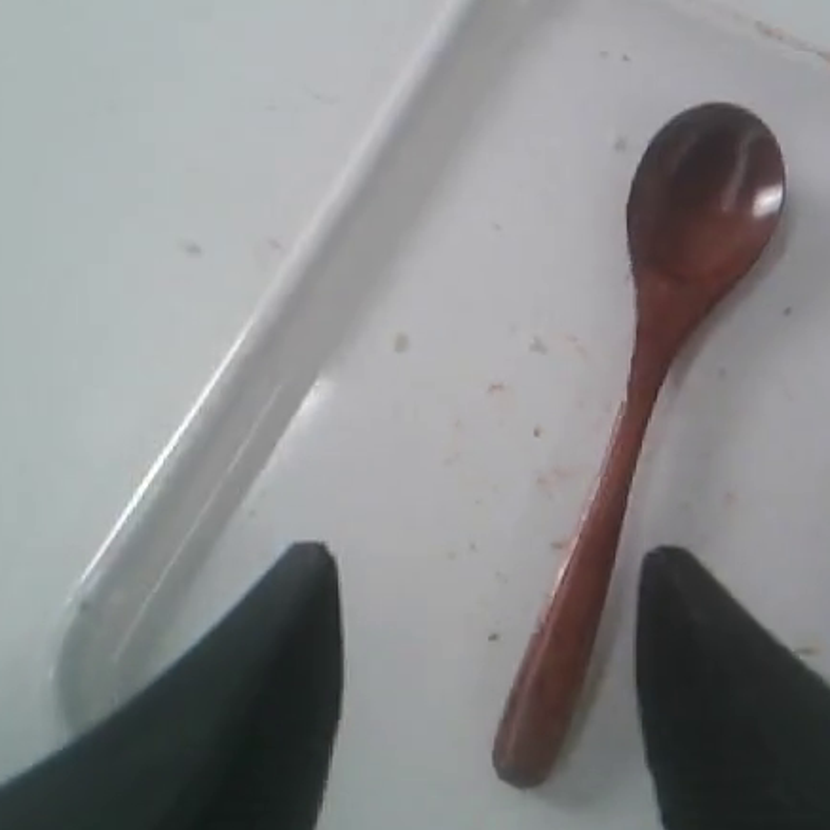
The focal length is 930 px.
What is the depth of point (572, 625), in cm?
22.7
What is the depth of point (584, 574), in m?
0.231
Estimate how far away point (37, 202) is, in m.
0.273
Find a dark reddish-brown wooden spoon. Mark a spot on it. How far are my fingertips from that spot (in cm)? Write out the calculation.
Where the fingertips would meet: pixel (481, 654), depth ≈ 12.0 cm
Dark reddish-brown wooden spoon: pixel (705, 204), depth ≈ 24.9 cm
Ahead = object depth - fingertip depth = 24.9 - 12.0 = 12.9 cm
Right of the fingertips ≈ 5.9 cm
Down from the fingertips ≈ -8.5 cm
Straight-line distance = √(ahead² + right² + down²) = √(12.9² + 5.9² + (-8.5)²) = 16.5 cm
